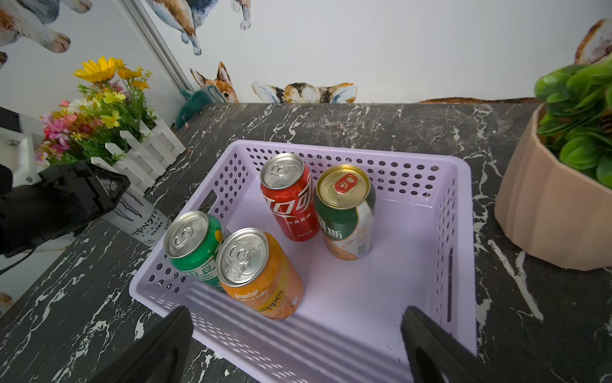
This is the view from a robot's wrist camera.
To aim the arm at the lilac basket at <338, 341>, jog it 0.046 m right and 0.158 m down.
The green can at <196, 234> is positioned to the gripper's left.
Between the orange can at <260, 280> and the red can at <287, 188>, the end effector is closest to the orange can.
